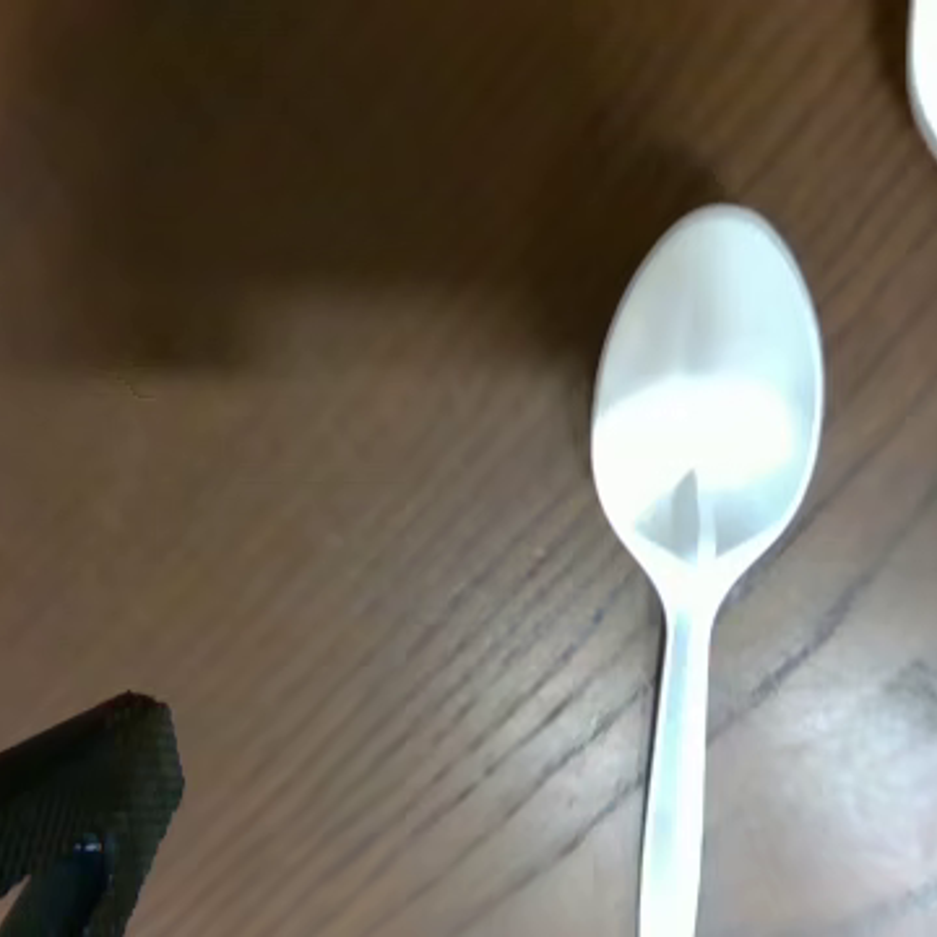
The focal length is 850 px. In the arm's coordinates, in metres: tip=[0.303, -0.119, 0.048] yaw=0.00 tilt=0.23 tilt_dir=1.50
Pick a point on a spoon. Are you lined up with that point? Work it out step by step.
Spoon: at (709, 381)
Going straight down, the gripper lands at: (561, 590)
Gap right in the image ≈ 0.024 m
Gap up in the image ≈ 0.039 m
Image right, in the arm's axes = (cos(yaw), sin(yaw)) = (cos(0.00), sin(0.00)) = (1.000, 0.000)
Image up, in the arm's axes = (-sin(yaw), cos(yaw)) = (0.000, 1.000)
Move = gap right · image right + gap up · image up = 0.024 · (1.000, 0.000) + 0.039 · (0.000, 1.000) = (0.024, 0.039) m
New position = tip + move = (0.303, -0.119) + (0.024, 0.039) = (0.327, -0.080) m
Distance to move = √(0.024² + 0.039²) = 0.046 m
Lined up (within 0.02 m)? 0.046 ≥ 0.02, so no
